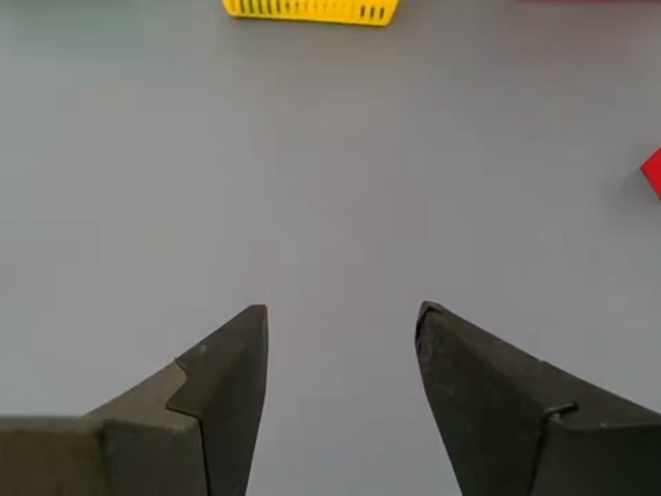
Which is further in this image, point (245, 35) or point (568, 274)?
point (245, 35)

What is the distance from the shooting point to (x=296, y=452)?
20.6cm

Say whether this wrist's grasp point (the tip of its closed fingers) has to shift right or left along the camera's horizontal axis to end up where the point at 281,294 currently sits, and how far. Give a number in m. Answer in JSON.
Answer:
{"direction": "left", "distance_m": 0.030}

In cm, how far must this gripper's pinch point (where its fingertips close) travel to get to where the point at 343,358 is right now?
12.4

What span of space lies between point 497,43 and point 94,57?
0.992 feet

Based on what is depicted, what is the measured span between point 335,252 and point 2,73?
287mm

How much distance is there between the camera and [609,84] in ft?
1.06

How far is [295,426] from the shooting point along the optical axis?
212mm

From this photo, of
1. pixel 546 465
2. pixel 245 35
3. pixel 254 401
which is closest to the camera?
pixel 546 465

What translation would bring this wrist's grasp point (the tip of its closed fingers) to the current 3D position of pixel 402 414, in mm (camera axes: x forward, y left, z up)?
(106, -32, -60)

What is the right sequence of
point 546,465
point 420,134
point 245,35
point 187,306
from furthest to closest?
point 245,35 → point 420,134 → point 187,306 → point 546,465

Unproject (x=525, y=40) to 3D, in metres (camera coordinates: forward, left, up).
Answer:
(0.341, -0.144, 0.154)

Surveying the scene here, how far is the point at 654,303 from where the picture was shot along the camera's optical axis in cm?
24.7

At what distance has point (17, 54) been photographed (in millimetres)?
325

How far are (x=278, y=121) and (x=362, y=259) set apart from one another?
0.376 ft

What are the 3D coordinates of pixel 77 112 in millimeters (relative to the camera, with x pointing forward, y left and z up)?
(300, 177, 95)

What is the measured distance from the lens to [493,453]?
7.3 centimetres

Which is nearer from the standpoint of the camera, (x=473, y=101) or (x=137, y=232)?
(x=137, y=232)

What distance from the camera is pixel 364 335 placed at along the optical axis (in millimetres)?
234

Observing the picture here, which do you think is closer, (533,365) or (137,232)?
(533,365)

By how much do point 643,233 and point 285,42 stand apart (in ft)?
0.88

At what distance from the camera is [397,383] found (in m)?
0.22

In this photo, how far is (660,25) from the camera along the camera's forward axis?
35.1 cm

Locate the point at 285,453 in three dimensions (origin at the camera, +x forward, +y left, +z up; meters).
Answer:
(0.206, 0.021, -0.096)

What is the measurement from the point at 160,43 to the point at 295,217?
188 millimetres

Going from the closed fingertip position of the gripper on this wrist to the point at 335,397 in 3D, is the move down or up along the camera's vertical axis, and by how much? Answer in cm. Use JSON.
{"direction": "down", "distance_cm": 5.3}

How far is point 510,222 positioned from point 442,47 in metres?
0.15
